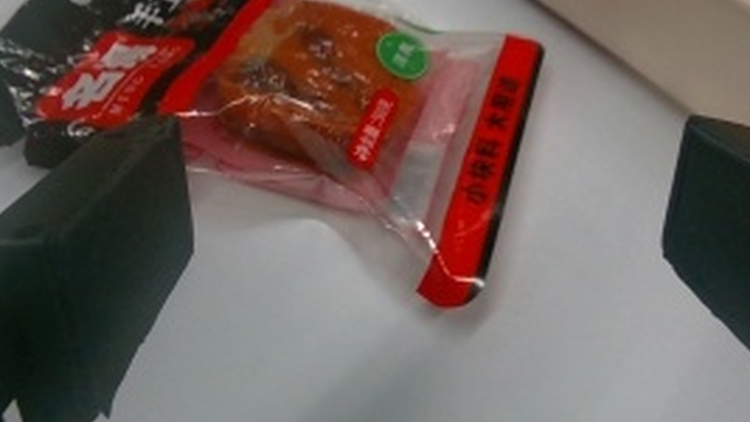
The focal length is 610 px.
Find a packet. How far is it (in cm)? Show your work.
Pixel: (352, 111)
Endpoints: (30, 2), (510, 170)
Apparent span = √((510 - 30)² + (170 - 2)²) = 509 px
Actual span ≈ 15.1 cm
Distance = focal length · actual span / apparent span = 610 · 15.1 / 509 = 18.1 cm
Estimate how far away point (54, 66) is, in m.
0.18
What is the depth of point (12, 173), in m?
0.17
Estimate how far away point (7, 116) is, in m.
0.16
